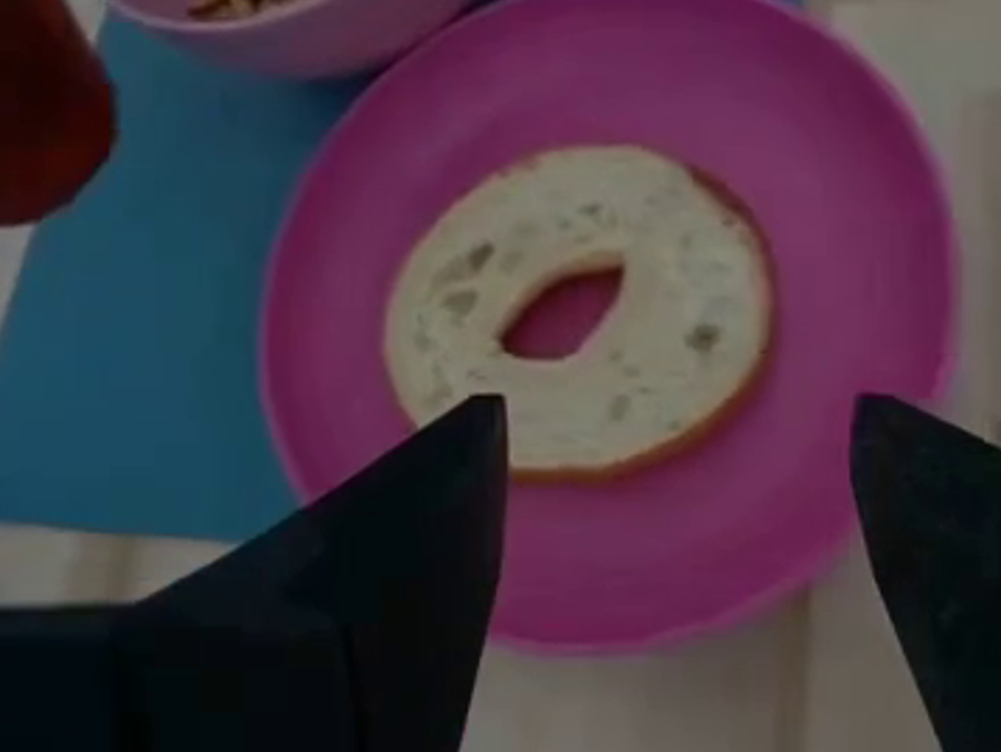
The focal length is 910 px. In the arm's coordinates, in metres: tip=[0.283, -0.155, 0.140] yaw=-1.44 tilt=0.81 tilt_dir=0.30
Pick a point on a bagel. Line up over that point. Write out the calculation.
Bagel: at (581, 310)
Where the gripper would land: (741, 574)
Gap right in the picture ≈ -0.041 m
Gap up in the picture ≈ 0.073 m
Picture right, in the arm's axes = (cos(yaw), sin(yaw)) = (cos(-1.44), sin(-1.44)) = (0.130, -0.991)
Picture up, in the arm's axes = (-sin(yaw), cos(yaw)) = (0.991, 0.130)
Move = gap right · picture right + gap up · picture up = -0.041 · (0.130, -0.991) + 0.073 · (0.991, 0.130) = (0.067, 0.050) m
Target = tip + move = (0.283, -0.155) + (0.067, 0.050) = (0.350, -0.105) m
Distance to move = √(0.067² + 0.050²) = 0.084 m
Lined up before moving (within 0.02 m)? 0.084 ≥ 0.02, so no
